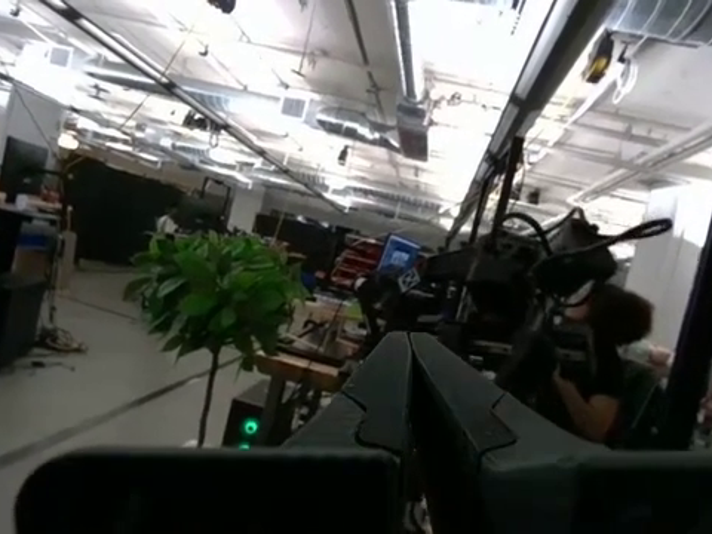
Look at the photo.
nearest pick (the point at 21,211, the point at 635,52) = point at 635,52
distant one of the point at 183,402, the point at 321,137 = point at 321,137
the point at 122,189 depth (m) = 5.6
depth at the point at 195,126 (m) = 5.6
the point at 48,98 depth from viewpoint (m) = 5.1
